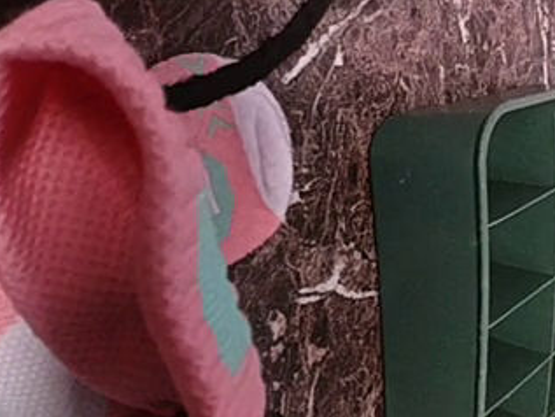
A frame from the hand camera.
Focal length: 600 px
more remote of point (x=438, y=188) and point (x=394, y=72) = point (x=394, y=72)
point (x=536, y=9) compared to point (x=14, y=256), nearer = point (x=14, y=256)
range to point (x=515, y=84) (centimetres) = 43.5
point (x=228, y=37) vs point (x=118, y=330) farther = point (x=228, y=37)
